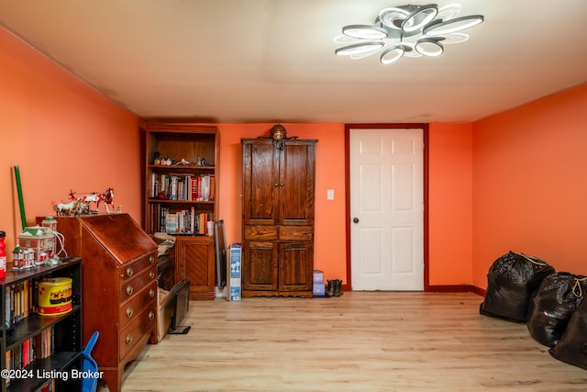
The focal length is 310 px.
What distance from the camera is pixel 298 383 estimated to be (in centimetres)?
211

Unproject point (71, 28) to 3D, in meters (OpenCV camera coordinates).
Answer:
(-1.32, -0.99, 1.84)

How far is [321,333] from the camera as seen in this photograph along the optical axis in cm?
287

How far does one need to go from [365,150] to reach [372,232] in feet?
3.74

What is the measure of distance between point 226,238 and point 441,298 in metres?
2.91

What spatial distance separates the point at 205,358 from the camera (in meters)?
2.42

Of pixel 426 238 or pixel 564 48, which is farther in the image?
pixel 426 238

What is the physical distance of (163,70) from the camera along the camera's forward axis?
2.45 meters

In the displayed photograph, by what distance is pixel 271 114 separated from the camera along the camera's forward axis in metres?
3.79

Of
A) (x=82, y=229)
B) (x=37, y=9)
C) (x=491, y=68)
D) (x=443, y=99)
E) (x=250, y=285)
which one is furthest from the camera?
(x=250, y=285)

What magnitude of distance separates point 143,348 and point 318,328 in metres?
1.53

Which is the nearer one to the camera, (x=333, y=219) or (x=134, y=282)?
(x=134, y=282)

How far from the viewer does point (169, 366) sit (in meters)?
2.30

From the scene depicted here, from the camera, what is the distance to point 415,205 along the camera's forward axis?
4.29 metres

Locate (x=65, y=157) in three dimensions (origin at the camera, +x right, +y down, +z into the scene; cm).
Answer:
(-180, -30, 245)

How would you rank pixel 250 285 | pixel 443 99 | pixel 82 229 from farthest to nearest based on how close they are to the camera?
pixel 250 285
pixel 443 99
pixel 82 229

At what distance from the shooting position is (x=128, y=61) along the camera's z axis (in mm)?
2297

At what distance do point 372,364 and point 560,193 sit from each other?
242 centimetres

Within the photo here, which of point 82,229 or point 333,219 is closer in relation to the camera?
point 82,229

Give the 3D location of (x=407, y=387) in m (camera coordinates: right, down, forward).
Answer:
(0.76, 1.28, 2.06)

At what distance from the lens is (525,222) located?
3371 millimetres

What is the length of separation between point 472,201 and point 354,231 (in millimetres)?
1684

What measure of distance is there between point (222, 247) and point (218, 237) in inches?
6.8
